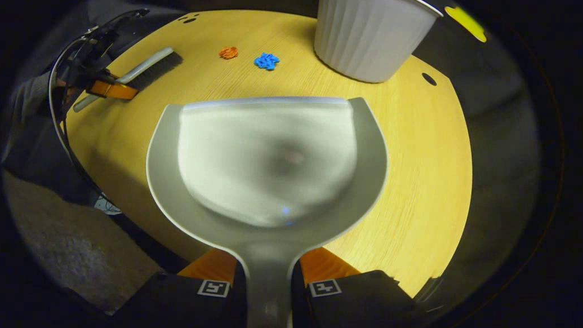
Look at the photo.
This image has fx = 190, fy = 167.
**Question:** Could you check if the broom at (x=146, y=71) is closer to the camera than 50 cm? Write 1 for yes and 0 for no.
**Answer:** 1

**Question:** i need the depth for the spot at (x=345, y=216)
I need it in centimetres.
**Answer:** Depth: 12.9 cm.

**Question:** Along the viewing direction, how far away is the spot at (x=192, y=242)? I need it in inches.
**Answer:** It's roughly 7.3 in from the lens.

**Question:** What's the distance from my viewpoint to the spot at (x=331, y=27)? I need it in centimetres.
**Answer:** It's about 20.6 cm away.

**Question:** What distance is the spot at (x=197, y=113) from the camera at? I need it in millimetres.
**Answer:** Approximately 161 mm.

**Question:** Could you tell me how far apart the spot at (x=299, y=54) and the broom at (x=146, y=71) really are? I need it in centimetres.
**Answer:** Approximately 32.0 cm.

